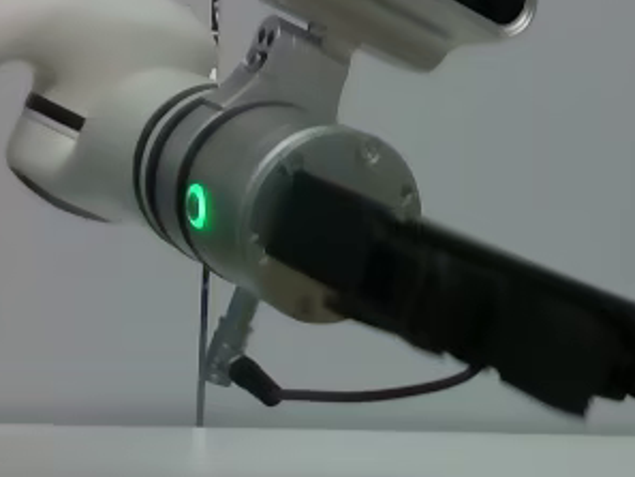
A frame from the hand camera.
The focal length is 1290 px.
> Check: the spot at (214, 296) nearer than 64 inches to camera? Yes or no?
yes
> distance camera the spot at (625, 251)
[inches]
approx. 33.0 inches
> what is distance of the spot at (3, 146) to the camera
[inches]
approx. 30.5 inches
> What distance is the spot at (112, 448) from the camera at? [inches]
approx. 30.9 inches
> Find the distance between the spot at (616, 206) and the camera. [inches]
approx. 32.6 inches
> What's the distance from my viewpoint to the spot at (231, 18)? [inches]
approx. 30.5 inches
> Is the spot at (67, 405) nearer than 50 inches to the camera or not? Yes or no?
yes
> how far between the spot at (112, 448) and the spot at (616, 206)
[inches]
approx. 13.8 inches
